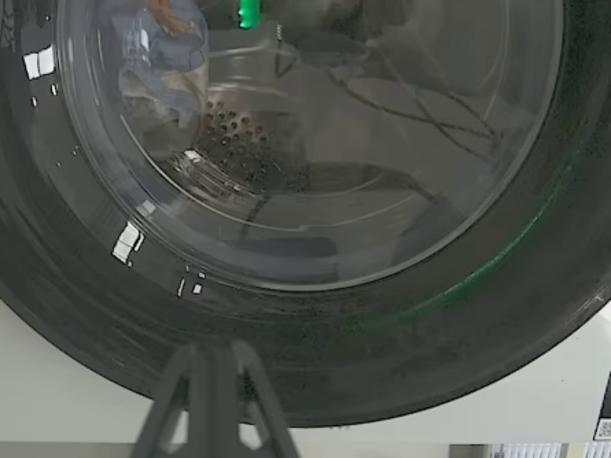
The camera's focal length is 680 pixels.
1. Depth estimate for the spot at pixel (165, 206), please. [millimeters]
approximately 438 mm
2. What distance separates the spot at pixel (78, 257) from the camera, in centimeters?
approximately 40.3 cm
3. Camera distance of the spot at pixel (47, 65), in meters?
approximately 0.384 m
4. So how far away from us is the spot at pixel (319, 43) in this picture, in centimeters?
approximately 40.0 cm
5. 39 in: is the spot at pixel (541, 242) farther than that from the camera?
nope
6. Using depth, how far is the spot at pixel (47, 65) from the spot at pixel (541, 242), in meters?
approximately 0.310 m
